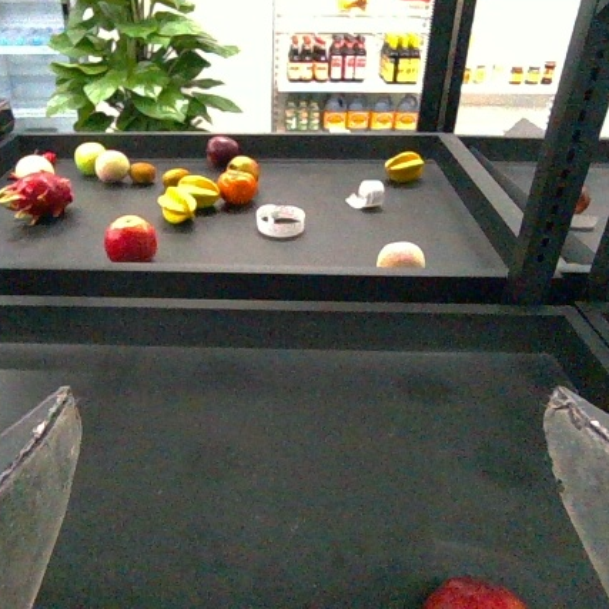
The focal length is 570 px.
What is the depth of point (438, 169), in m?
1.42
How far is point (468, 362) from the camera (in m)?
0.79
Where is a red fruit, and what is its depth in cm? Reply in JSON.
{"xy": [42, 194], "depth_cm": 116.3}
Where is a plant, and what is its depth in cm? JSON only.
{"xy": [146, 80], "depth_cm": 214.9}
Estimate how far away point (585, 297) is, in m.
0.86
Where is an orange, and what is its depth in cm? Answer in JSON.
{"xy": [238, 187], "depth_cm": 123.1}
